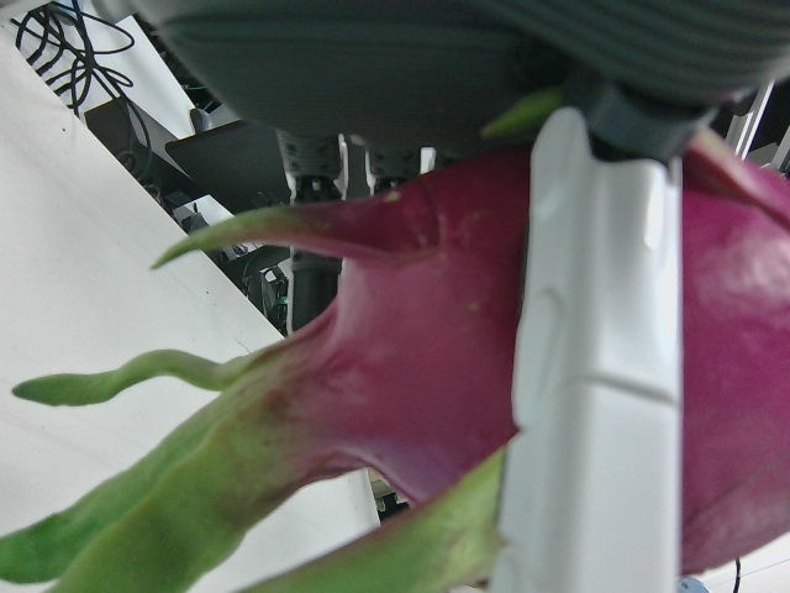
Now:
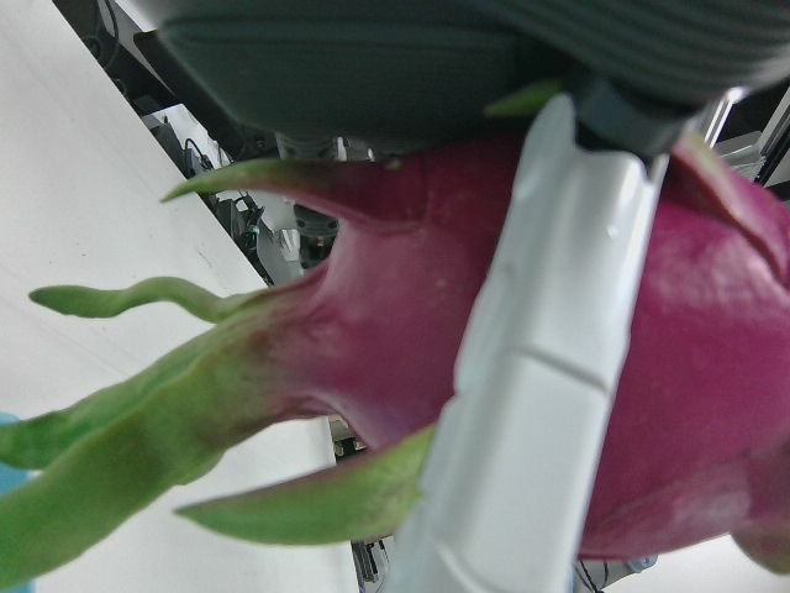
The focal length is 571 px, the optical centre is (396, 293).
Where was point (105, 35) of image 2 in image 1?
[138, 146]
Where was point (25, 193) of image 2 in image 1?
[83, 330]
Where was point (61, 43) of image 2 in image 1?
[102, 170]
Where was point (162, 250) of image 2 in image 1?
[204, 349]
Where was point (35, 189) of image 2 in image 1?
[91, 324]
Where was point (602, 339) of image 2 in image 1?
moved
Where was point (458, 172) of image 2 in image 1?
moved
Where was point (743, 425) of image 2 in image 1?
out of view
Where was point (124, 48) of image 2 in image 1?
[156, 155]
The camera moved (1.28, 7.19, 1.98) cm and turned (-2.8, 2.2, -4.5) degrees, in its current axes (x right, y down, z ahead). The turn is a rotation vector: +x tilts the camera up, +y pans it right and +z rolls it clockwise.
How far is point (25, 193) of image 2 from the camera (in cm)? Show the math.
Same point in image 1: (83, 330)
Lens distortion: small
Without the rotation = (83, 330) rotated by (2.8, -2.2, 4.5) degrees = (53, 277)
Parallax in y = 277 - 193 = 84 px
Pixels from centre = 277 - 293 = -16 px
Depth = (focal length × move down - pixels from centre × move ahead) / parallax = (571 × 7.19 - (-16) × 1.98) / 84 = (4105.49 - (-31.68)) / 84 = 4137.17 / 84 = 49.3 cm
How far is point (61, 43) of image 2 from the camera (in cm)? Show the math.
Same point in image 1: (102, 170)
Lens distortion: small
Without the rotation = (102, 170) rotated by (2.8, -2.2, 4.5) degrees = (82, 113)
Parallax in y = 113 - 43 = 70 px
Pixels from centre = 113 - 293 = -180 px
Depth = (focal length × move down - pixels from centre × move ahead) / parallax = (571 × 7.19 - (-180) × 1.98) / 70 = (4105.49 - (-356.4)) / 70 = 4461.89 / 70 = 63.7 cm
